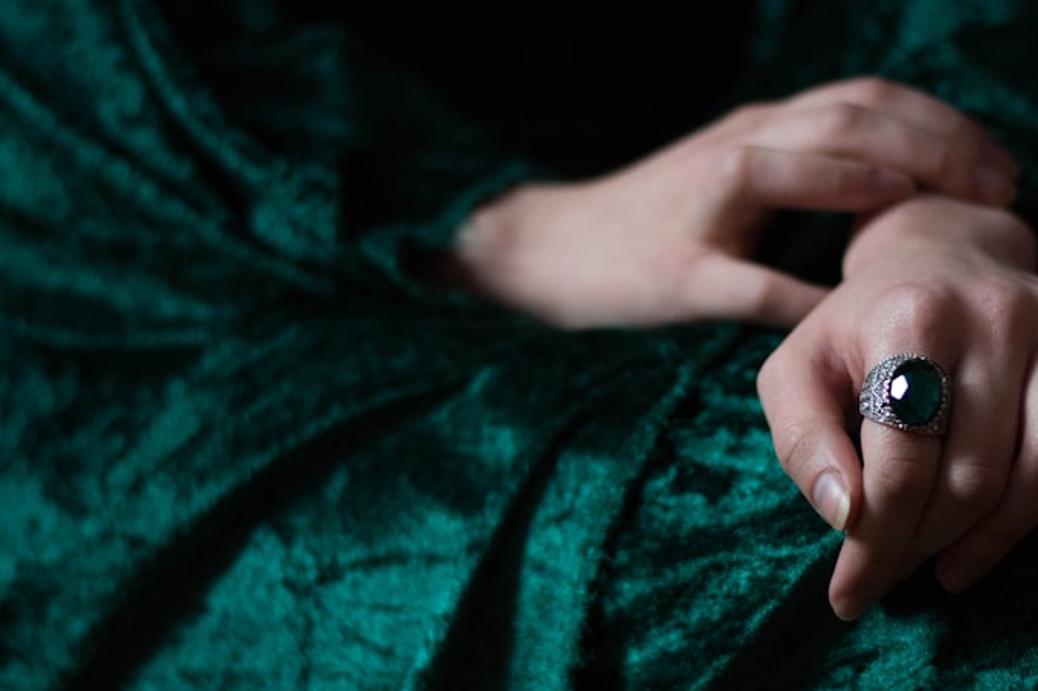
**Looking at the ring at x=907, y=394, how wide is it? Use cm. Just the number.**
2.3

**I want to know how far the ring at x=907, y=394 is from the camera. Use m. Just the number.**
0.550

